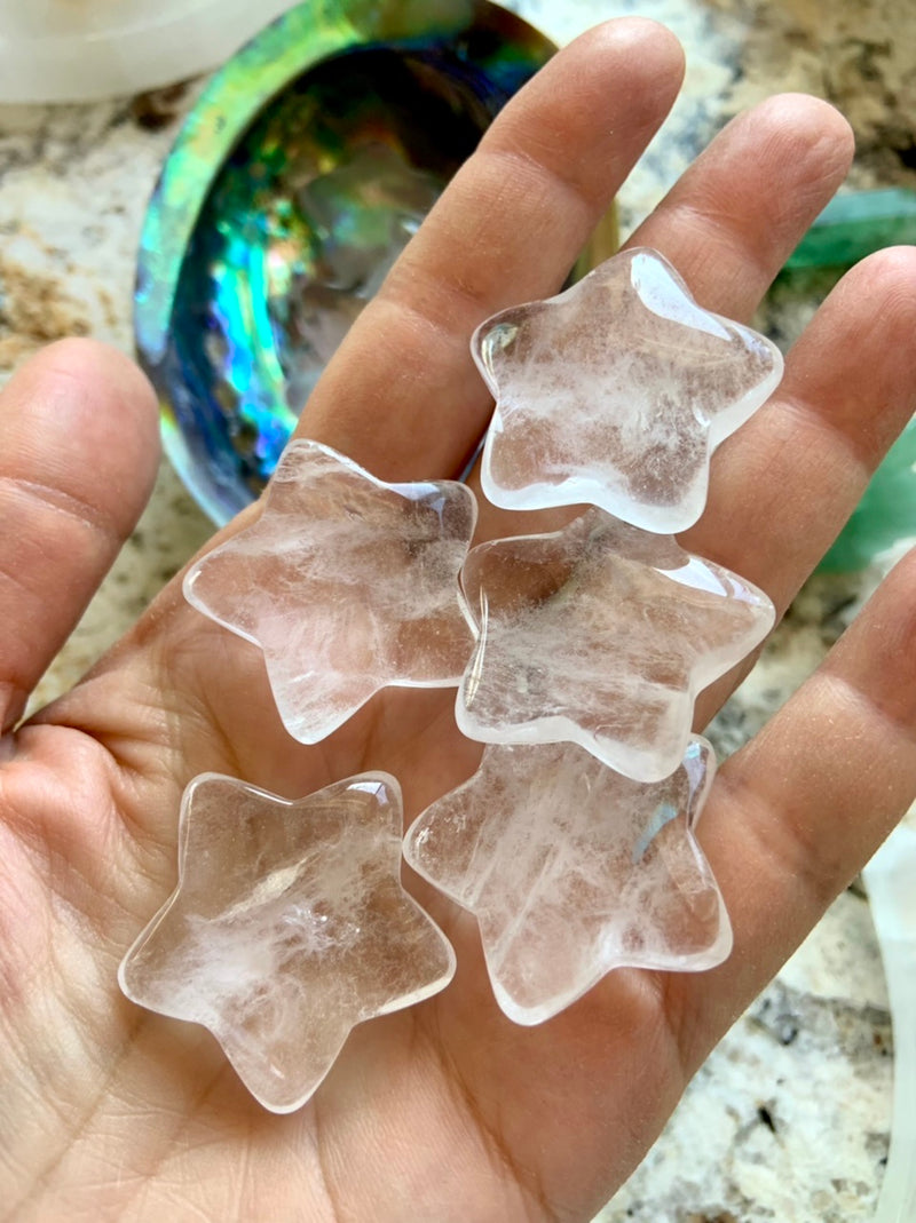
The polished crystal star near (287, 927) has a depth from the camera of 9.0 inches.
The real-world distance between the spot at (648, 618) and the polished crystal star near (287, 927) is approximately 2.2 inches.
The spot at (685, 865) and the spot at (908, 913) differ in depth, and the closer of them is the spot at (685, 865).
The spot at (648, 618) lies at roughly 9.0 inches from the camera.
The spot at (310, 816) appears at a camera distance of 9.1 inches.
